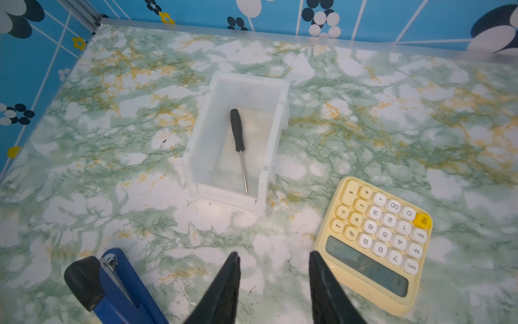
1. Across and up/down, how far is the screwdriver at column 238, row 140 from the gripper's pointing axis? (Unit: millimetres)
left: 49 millimetres / down: 30 millimetres
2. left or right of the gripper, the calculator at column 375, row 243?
right
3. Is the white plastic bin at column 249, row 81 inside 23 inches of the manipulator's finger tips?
yes
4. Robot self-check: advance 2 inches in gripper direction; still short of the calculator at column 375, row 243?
yes
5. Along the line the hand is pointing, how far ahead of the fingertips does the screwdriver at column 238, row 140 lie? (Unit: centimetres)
approx. 23.0 centimetres
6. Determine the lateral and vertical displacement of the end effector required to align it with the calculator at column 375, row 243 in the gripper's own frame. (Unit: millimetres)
right: 139 millimetres / down: 111 millimetres
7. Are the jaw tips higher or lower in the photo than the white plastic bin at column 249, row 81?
lower
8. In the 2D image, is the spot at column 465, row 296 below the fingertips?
yes
